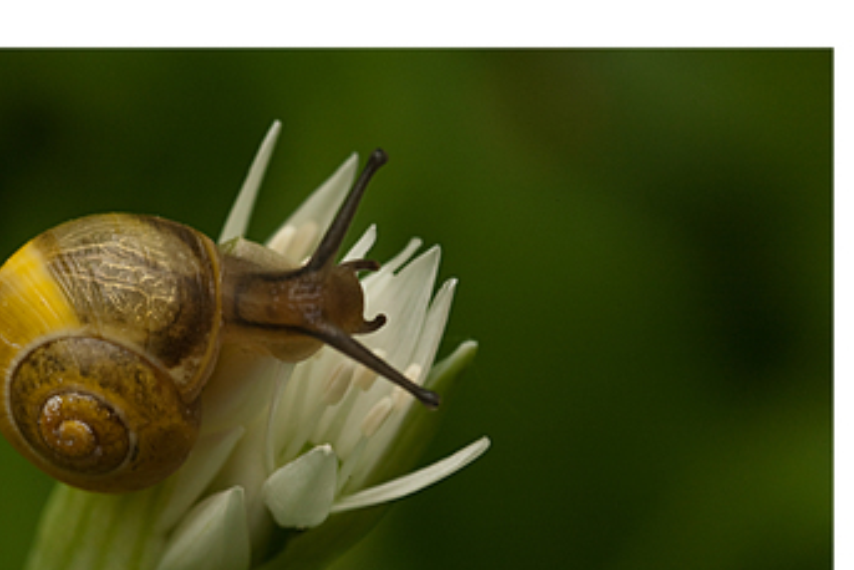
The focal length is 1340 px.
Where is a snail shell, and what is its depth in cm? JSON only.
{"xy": [100, 347], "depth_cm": 7.1}
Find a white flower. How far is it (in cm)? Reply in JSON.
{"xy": [237, 494], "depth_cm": 7.2}
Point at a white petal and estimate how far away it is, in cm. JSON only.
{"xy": [414, 479], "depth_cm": 7.4}
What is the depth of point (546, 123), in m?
0.101
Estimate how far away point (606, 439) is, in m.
0.099
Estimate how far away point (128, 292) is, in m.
0.071
